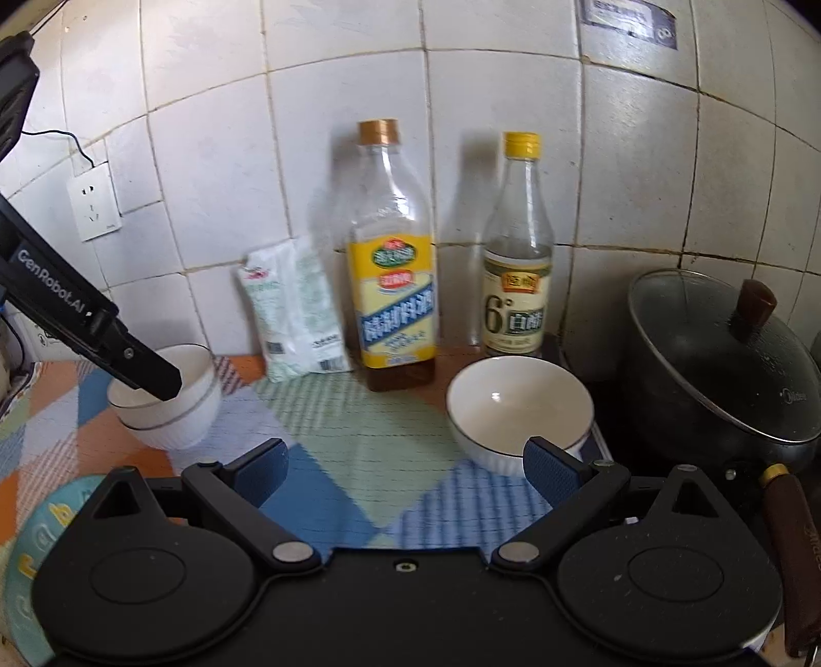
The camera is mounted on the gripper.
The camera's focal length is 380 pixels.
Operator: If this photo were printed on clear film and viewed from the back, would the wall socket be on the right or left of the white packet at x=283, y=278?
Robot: Right.
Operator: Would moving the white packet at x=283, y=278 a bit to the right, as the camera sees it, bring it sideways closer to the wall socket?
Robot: No.
